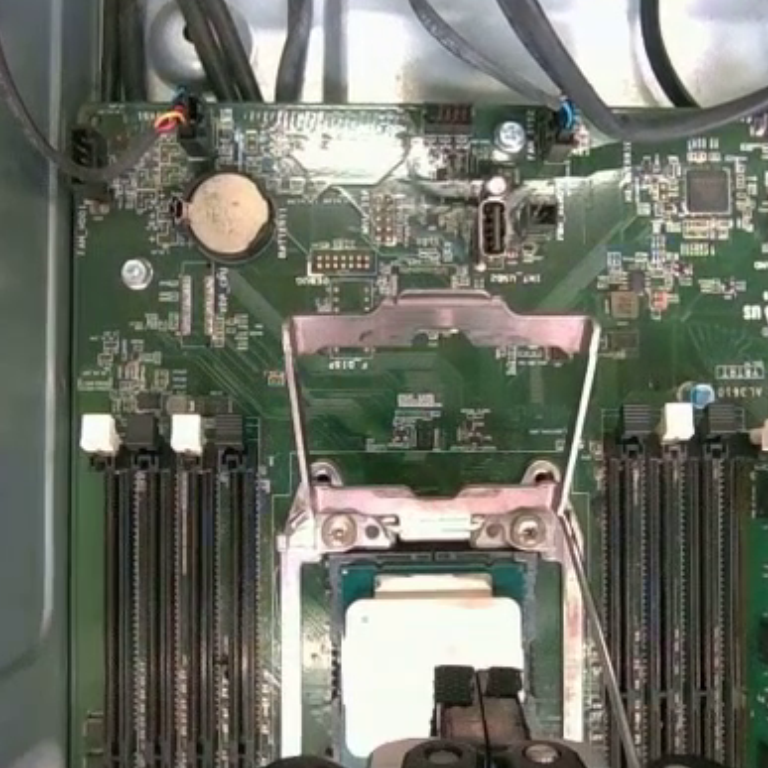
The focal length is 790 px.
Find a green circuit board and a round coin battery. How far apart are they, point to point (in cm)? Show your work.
Green circuit board: pixel (735, 328), depth ~ 20.3 cm
Round coin battery: pixel (223, 213), depth ~ 19.3 cm
Offset in the image plane ~ 13.2 cm
Depth offset = 20.3 - 19.3 = 1.0 cm
Total distance = sqrt(offset in the image plane**2 + depth offset**2) = sqrt(13.2**2 + 1.0**2) = 13.2 cm
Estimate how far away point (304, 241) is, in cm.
20.0
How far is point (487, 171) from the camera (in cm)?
20.2
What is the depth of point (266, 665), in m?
0.195
